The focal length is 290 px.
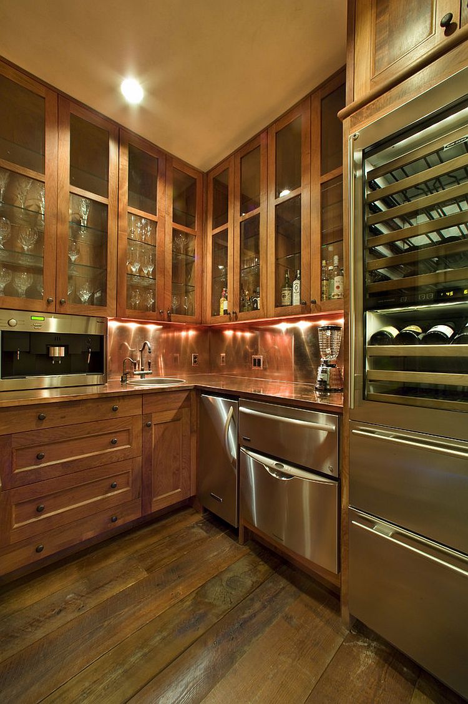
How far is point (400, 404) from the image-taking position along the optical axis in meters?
1.06

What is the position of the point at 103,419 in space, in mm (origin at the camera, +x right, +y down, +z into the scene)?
(-738, 382, 1647)

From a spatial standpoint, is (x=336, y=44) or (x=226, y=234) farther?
(x=226, y=234)

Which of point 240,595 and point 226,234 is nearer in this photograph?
point 240,595

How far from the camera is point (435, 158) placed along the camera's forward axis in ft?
3.56

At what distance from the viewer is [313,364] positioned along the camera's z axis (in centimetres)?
210

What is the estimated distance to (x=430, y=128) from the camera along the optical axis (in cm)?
101

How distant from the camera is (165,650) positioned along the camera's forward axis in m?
1.13

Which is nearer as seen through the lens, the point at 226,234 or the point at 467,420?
the point at 467,420

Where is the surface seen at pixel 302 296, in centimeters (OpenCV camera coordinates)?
(43, -34, 182)

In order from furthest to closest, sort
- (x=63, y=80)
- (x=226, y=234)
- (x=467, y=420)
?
(x=226, y=234) → (x=63, y=80) → (x=467, y=420)

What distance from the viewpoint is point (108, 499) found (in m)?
1.68

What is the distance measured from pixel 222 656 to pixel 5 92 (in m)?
2.97

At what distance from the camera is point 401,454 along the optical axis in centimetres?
105

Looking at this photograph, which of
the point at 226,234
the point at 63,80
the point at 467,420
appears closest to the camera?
the point at 467,420

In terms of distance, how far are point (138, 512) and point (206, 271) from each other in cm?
190

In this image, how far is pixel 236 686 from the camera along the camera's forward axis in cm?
101

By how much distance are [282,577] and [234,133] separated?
9.28 ft

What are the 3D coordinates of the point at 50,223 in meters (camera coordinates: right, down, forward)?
(-1.12, -0.78, 1.79)

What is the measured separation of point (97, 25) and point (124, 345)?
181 centimetres

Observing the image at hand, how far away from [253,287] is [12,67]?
1869mm

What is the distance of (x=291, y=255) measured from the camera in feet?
6.36

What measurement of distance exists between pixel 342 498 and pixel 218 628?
752 mm
